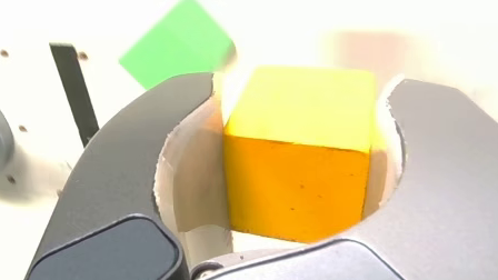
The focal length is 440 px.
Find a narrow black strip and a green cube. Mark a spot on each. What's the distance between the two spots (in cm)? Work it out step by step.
Narrow black strip: pixel (65, 56), depth ~ 28.9 cm
Green cube: pixel (186, 42), depth ~ 21.6 cm
Difference in the image plane ~ 8.7 cm
Depth difference = 28.9 - 21.6 = 7.3 cm
Straight-line distance = sqrt(difference in the image plane**2 + depth difference**2) = sqrt(8.7**2 + 7.3**2) = 11.4 cm
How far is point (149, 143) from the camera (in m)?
0.089
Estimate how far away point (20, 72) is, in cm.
30.9
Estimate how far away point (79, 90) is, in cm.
30.3
